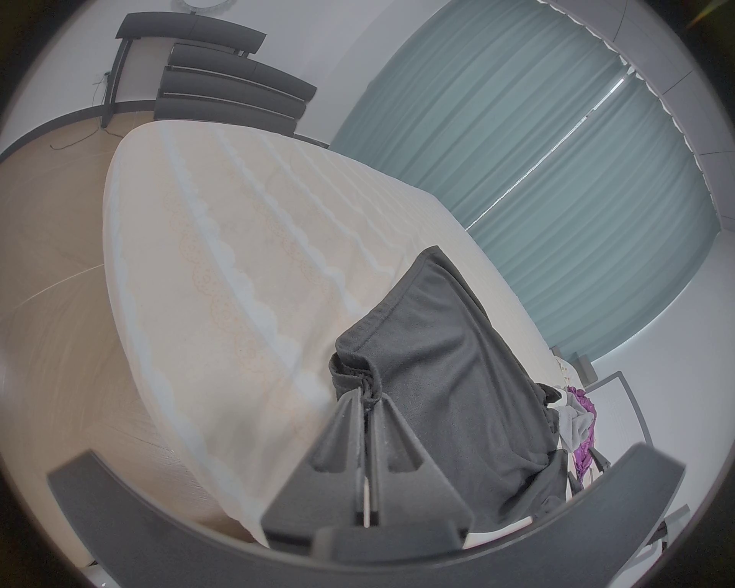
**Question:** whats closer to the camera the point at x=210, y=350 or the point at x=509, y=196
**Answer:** Looks like the point at x=210, y=350.

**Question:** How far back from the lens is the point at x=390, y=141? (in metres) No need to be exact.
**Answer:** It's 1.5 m away.

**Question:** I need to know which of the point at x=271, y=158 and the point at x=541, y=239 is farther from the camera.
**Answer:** the point at x=541, y=239

